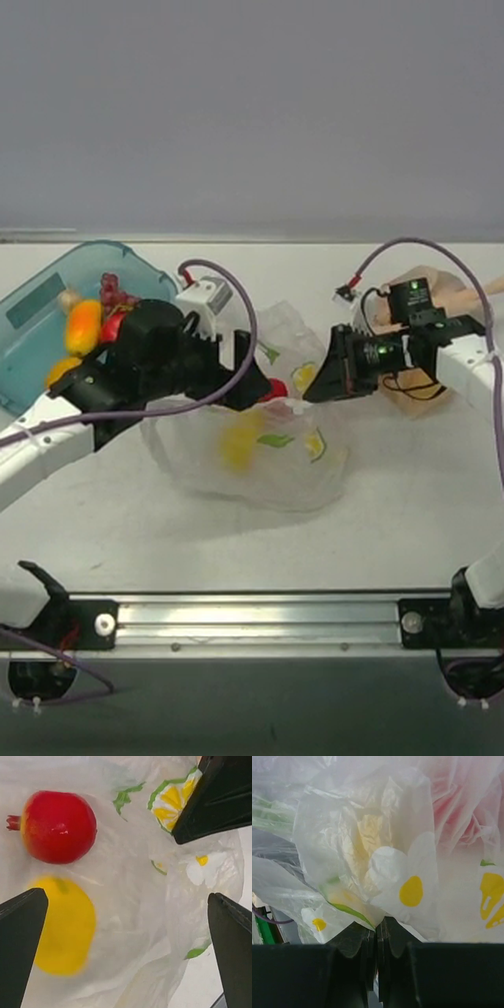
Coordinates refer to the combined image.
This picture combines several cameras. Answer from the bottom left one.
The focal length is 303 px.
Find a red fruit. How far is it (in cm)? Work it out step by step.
Location: (57, 827)
Edges: (30, 798), (83, 855)
Size in the image = √((83 − 30)² + (855 − 798)²) = 78 px
Physical size ≈ 7.4 cm
Depth = focal length × physical size ÷ size in the image = 303 × 7.4 ÷ 78 = 28.7 cm
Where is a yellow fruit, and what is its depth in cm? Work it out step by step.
Location: (64, 925)
Edges: (60, 878), (68, 976)
Size in the image = √((68 − 60)² + (976 − 878)²) = 98 px
Physical size ≈ 10.6 cm
Depth = focal length × physical size ÷ size in the image = 303 × 10.6 ÷ 98 = 32.8 cm
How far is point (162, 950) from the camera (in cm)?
38.4
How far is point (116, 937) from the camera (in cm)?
36.0
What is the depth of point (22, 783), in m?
0.322
